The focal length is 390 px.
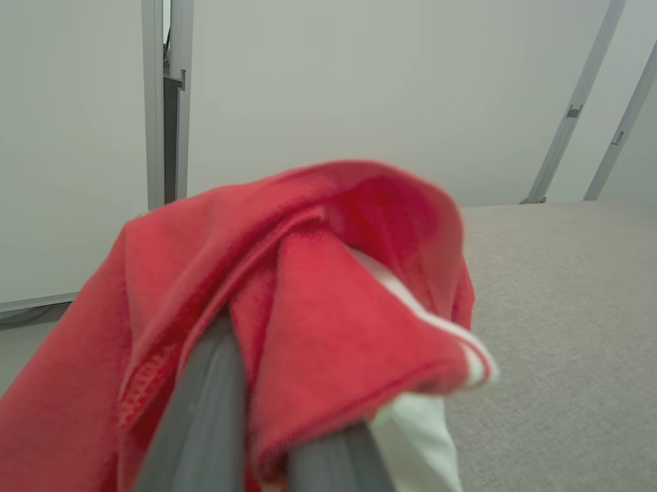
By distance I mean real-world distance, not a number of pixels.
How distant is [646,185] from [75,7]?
136.7 cm

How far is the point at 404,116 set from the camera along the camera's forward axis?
894mm

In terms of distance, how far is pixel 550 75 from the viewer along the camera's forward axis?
1.08 m

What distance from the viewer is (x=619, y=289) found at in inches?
17.93

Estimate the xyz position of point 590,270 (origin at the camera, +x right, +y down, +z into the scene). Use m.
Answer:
(0.295, 0.027, 0.482)

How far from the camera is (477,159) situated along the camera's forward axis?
1.10 m

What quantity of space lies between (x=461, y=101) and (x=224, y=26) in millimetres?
600

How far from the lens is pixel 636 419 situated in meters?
0.29

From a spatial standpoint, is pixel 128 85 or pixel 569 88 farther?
pixel 569 88

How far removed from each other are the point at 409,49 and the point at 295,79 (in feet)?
0.87

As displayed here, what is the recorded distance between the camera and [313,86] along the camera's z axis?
741 mm

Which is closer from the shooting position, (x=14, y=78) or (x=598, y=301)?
(x=598, y=301)

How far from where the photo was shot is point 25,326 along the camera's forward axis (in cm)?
69.3

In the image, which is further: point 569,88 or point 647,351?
point 569,88

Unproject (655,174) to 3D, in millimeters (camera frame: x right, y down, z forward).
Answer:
(846, -188, 1100)

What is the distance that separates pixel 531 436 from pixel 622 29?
127.7 cm

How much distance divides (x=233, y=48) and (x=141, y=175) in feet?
0.90

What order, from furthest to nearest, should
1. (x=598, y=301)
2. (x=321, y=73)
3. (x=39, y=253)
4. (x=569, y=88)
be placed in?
(x=569, y=88), (x=321, y=73), (x=39, y=253), (x=598, y=301)

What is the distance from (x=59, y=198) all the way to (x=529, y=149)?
47.41 inches

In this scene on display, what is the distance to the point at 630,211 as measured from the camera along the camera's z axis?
2.311 feet

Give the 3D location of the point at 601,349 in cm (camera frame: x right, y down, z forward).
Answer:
(22.7, 8.6, 35.7)

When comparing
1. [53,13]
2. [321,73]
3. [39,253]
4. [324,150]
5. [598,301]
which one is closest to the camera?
[598,301]

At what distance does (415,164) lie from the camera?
98.5 centimetres
